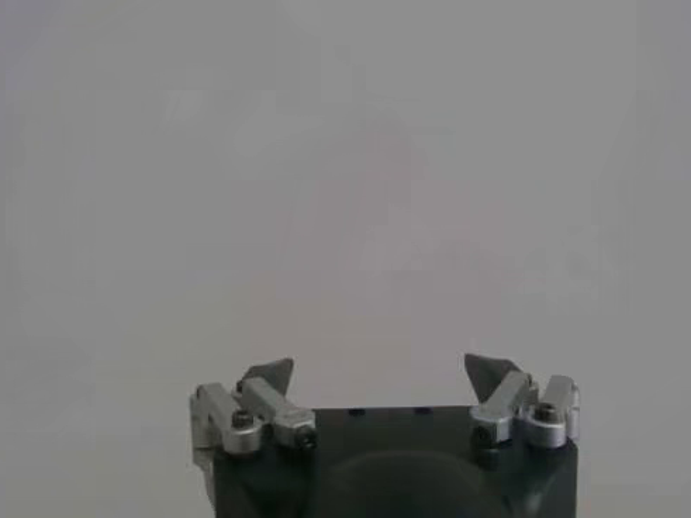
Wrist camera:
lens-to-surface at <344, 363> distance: 418 mm
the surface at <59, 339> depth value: 472 mm
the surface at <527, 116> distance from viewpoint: 428 mm
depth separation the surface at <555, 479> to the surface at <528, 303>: 277 mm
